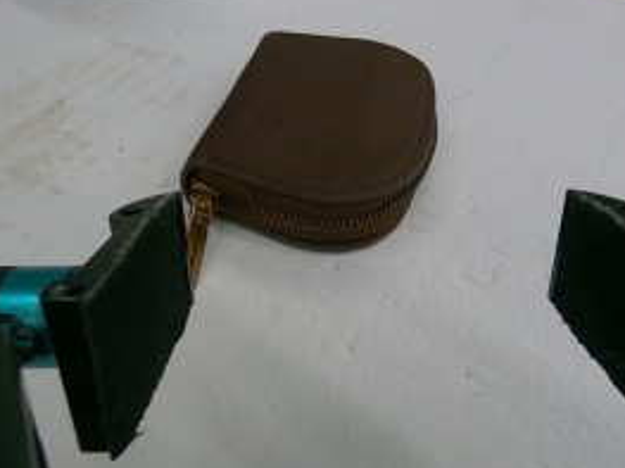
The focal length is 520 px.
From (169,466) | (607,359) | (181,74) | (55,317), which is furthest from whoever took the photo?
(181,74)

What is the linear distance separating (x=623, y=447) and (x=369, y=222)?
10.4 cm

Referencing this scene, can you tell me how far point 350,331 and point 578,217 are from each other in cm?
8.7

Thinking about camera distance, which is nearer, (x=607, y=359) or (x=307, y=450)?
(x=607, y=359)

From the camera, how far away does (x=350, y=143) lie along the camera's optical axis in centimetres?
18.9

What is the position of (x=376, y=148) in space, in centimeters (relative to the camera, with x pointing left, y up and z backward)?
(-2.3, 3.1, -18.8)

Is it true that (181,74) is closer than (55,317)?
No

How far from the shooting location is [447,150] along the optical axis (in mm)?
231

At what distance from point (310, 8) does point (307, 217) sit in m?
0.19

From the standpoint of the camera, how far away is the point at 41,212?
0.20 m

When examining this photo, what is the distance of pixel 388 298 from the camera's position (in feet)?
0.58

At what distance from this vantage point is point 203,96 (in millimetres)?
253

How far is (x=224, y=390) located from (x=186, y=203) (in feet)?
0.26

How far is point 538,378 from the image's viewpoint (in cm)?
15.8

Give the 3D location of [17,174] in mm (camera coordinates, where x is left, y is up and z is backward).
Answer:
(120, 24, -214)

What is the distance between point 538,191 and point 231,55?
0.559 ft

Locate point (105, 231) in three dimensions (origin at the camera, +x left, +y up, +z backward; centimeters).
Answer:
(7.7, 0.1, -19.4)

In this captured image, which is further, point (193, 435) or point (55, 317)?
point (193, 435)

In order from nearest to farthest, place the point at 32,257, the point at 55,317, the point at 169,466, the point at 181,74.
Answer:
the point at 55,317, the point at 169,466, the point at 32,257, the point at 181,74

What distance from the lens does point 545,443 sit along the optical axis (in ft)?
0.47

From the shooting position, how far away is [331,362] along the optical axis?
161 mm

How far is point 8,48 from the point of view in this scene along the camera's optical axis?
27.8 cm

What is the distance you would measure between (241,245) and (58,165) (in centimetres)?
9.0
